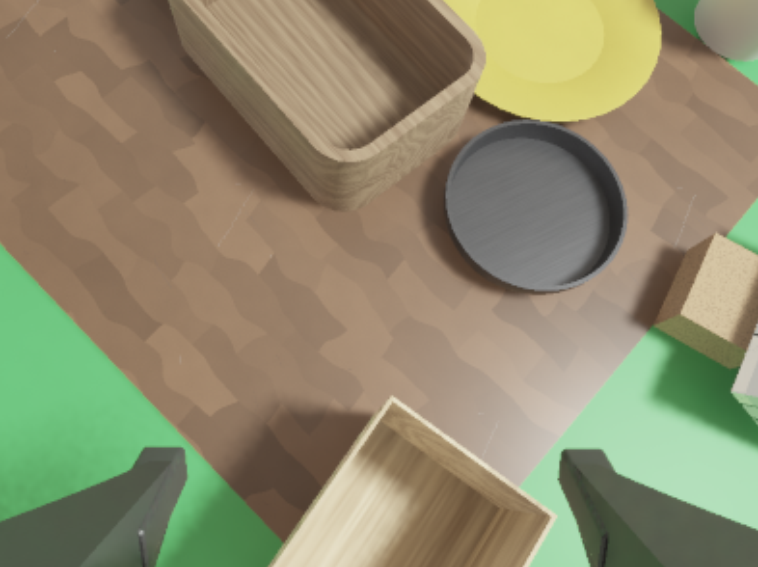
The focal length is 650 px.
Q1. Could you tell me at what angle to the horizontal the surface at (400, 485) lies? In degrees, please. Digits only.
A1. 0

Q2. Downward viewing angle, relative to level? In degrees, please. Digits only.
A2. 73

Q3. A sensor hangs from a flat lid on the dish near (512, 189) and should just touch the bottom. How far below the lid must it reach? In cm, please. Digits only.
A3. 1.5

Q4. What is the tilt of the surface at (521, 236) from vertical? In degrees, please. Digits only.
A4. 90

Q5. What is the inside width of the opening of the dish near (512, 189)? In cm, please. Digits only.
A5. 10.7

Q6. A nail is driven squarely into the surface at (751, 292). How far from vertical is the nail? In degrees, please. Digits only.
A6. 0

